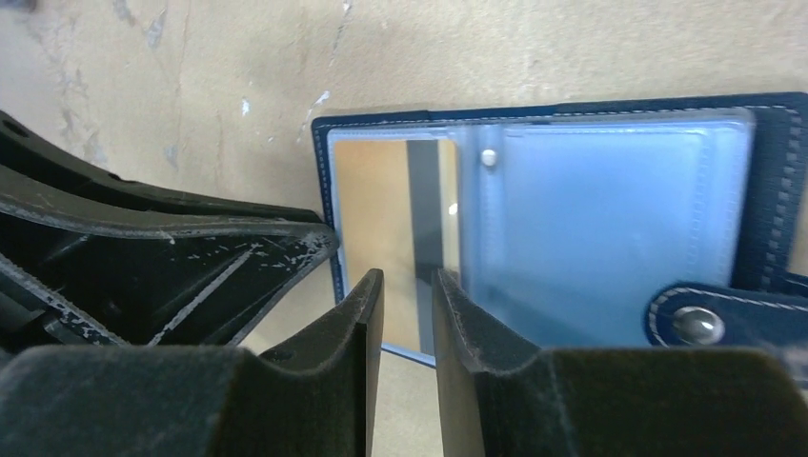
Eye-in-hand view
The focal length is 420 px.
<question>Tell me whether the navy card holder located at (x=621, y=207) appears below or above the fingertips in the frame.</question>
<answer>In the frame, the navy card holder located at (x=621, y=207) is above the fingertips.</answer>
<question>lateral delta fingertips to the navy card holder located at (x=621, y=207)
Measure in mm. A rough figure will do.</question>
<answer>Measured left/right from the fingertips, the navy card holder located at (x=621, y=207) sits 61 mm right.</answer>
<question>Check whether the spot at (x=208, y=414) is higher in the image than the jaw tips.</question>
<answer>No.</answer>
